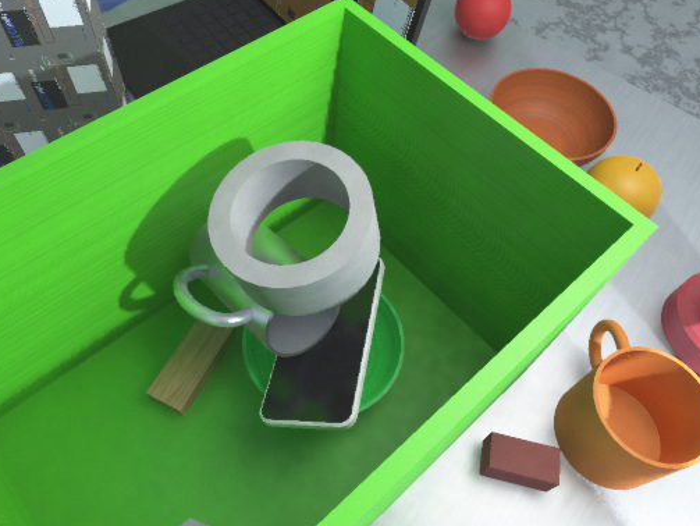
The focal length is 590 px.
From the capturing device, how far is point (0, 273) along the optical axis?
356 millimetres

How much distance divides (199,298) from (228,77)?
0.219 metres

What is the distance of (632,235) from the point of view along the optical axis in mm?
325

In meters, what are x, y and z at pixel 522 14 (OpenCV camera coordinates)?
(0.625, -0.900, 2.136)

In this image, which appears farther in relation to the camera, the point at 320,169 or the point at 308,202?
the point at 308,202

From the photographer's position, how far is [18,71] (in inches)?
19.46

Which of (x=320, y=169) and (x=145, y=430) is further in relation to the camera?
(x=145, y=430)

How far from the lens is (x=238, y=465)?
454 millimetres

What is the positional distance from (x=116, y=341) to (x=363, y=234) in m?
0.269

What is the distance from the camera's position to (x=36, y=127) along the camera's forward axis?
1.798ft

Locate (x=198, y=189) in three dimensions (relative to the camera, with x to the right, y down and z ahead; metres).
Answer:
(-0.114, -0.055, 0.437)

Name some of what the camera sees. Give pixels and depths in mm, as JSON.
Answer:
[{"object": "box", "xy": [0, 48], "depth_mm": 472}, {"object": "bowl", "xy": [558, 112], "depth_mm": 671}, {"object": "phone", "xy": [326, 369], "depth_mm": 426}]

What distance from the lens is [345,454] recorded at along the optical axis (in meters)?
0.465

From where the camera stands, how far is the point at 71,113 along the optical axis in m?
0.544

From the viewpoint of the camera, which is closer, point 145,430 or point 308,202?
point 145,430

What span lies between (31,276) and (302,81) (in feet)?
0.758

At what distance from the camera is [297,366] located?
1.427 feet

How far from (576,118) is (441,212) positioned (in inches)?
11.64
